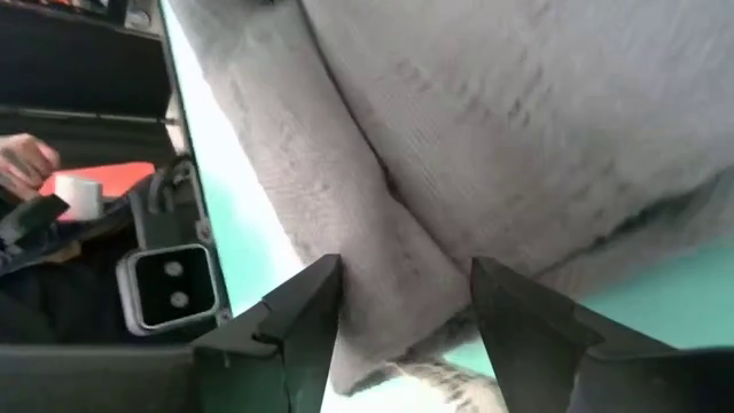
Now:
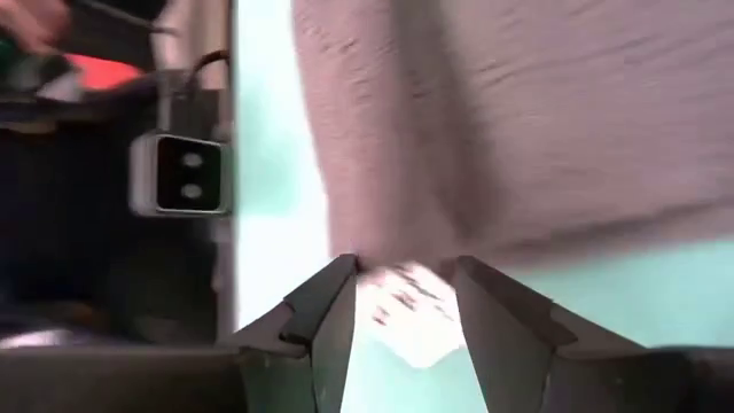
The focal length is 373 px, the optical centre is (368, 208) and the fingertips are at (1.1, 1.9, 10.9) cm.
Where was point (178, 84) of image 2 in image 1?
[148, 198]
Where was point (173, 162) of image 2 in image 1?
[157, 274]
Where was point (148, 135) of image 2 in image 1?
[128, 257]
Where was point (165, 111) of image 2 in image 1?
[140, 230]
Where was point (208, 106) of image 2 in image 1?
[185, 208]
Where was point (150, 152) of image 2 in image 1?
[131, 273]
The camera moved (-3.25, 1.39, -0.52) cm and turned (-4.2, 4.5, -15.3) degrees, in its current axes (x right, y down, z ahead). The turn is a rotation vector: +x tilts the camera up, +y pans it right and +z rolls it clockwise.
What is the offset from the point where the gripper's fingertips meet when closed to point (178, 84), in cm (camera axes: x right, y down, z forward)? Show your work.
Match in image 1: (148, 198)
Lens distortion: small
Without the rotation = (148, 198) rotated by (4.2, -4.5, 15.3) degrees = (119, 104)
Parallax in x = 119 - 178 = -59 px
Pixels from centre = 119 - 368 = -249 px
Depth = (focal length * move right - pixels from centre * move ahead) / parallax = (373 * (-3.25) - (-249) * (-0.52)) / (-59) = (-1212.25 - 129.48) / (-59) = -1341.73 / (-59) = 22.7 cm
Right of the camera = (x - centre x) * depth / focal length = (178 - 368) * 22.7 / 373 = -11.6 cm
Down from the camera = (y - centre y) * depth / focal length = (84 - 208) * 22.7 / 373 = -7.5 cm
From the fingertips = (right, down, depth) - fingertips = (-11.6, -7.5, 22.7) - (1.1, 1.9, 10.9) = (-12.7, -9.4, 11.8) cm
Is that point where the fingertips would close? no
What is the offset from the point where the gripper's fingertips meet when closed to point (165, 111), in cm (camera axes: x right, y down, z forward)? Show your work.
Match in image 1: (140, 230)
Lens distortion: small
Without the rotation = (140, 230) rotated by (4.2, -4.5, 15.3) degrees = (103, 135)
Parallax in x = 103 - 165 = -62 px
Pixels from centre = 103 - 368 = -265 px
Depth = (focal length * move right - pixels from centre * move ahead) / parallax = (373 * (-3.25) - (-265) * (-0.52)) / (-62) = (-1212.25 - 137.8) / (-62) = -1350.05 / (-62) = 21.8 cm
Right of the camera = (x - centre x) * depth / focal length = (165 - 368) * 21.8 / 373 = -11.9 cm
Down from the camera = (y - centre y) * depth / focal length = (111 - 208) * 21.8 / 373 = -5.7 cm
From the fingertips = (right, down, depth) - fingertips = (-11.9, -5.7, 21.8) - (1.1, 1.9, 10.9) = (-13.0, -7.6, 10.9) cm
Is that point where the fingertips would close? no
